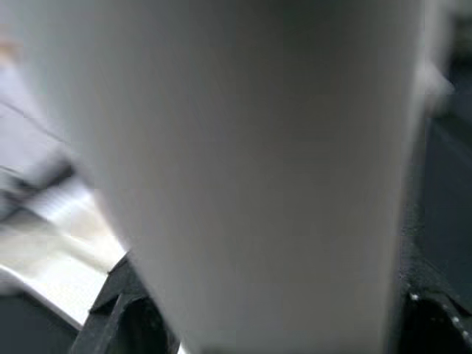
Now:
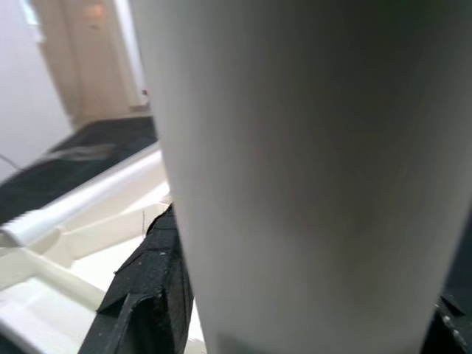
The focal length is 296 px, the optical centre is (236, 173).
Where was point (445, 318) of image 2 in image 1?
on the gripper
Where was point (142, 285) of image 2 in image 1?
on the gripper
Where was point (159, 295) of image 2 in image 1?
on the gripper
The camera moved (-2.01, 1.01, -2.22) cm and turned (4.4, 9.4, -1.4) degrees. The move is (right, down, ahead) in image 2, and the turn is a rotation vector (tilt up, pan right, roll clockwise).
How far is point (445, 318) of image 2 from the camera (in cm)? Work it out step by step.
Same point in image 1: it moves with the camera, so can't triangulate
Estimated depth: about 6.0 cm
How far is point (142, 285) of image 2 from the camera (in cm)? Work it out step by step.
Same point in image 1: it moves with the camera, so can't triangulate
Estimated depth: about 6.2 cm
